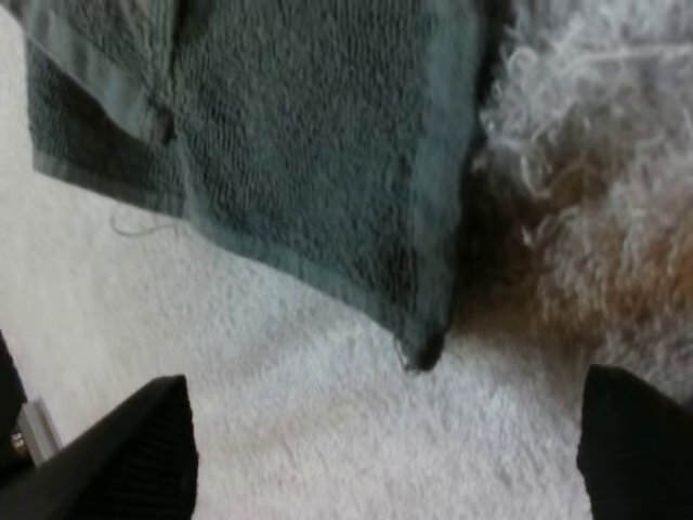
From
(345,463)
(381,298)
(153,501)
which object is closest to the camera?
(153,501)

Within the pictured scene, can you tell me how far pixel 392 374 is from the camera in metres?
0.17

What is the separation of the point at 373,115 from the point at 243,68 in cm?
4.9

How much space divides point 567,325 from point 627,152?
0.04 metres

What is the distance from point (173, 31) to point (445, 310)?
0.386 feet

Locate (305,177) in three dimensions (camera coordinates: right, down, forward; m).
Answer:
(-0.012, -0.024, 0.170)

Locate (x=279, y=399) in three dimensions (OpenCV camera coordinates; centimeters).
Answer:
(-2.5, 4.4, 22.5)

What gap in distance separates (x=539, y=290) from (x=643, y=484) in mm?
50

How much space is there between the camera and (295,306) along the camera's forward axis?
0.20 metres

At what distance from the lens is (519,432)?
14.6cm

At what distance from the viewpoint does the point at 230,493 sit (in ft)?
0.93

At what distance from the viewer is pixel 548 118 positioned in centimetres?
11.8

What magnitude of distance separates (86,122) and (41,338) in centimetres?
27.9

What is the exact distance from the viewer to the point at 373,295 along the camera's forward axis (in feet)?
0.53

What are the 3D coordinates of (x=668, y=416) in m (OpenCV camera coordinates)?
(0.040, 0.019, 0.085)

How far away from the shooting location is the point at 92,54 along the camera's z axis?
0.738 feet

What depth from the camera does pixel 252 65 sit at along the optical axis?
0.17 m

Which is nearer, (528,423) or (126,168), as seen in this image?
(528,423)

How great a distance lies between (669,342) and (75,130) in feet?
0.68

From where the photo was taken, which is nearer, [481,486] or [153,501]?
[153,501]

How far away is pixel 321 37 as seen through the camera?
0.508 feet

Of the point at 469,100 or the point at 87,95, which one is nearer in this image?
the point at 469,100

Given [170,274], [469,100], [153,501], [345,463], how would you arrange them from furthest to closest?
1. [170,274]
2. [345,463]
3. [469,100]
4. [153,501]
